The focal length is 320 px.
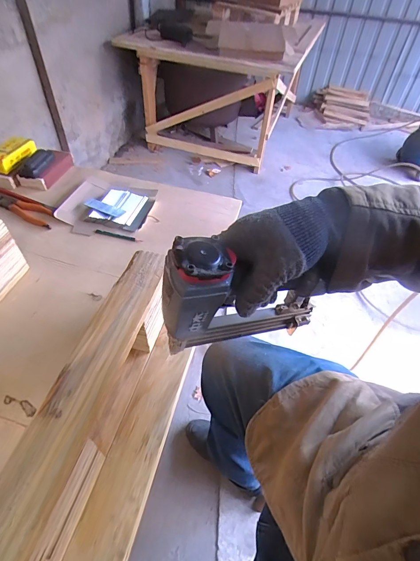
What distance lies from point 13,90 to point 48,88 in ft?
0.51

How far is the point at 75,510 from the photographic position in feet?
1.10

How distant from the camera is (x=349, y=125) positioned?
2.04m

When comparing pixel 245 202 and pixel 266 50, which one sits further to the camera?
pixel 245 202

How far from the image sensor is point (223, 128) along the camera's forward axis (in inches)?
73.04

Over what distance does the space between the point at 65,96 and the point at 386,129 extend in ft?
6.45

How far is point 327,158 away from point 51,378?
1.94 m

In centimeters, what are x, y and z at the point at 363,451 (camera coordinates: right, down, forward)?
(17.1, 19.1, 35.1)

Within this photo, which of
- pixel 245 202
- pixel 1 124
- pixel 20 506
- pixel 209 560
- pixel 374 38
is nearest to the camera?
pixel 20 506

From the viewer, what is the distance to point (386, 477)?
203 millimetres

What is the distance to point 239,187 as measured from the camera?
1.73m

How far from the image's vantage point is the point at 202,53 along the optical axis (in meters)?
1.35

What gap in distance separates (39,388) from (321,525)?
1.312ft

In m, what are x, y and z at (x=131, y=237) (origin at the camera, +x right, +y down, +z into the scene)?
(-0.170, -0.093, 0.684)

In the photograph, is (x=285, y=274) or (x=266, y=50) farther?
(x=266, y=50)

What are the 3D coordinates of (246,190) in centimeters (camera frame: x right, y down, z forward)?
(20.4, -49.7, 173.8)

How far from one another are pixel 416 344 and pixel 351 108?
1.59m

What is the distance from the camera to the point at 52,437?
313mm

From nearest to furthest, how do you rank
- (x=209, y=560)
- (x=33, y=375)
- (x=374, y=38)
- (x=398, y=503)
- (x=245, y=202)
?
(x=398, y=503) → (x=33, y=375) → (x=209, y=560) → (x=245, y=202) → (x=374, y=38)

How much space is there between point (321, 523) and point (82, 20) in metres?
1.84

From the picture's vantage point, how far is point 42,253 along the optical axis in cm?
63.8

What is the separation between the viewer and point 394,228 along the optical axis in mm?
307

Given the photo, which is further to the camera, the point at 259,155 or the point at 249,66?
the point at 259,155
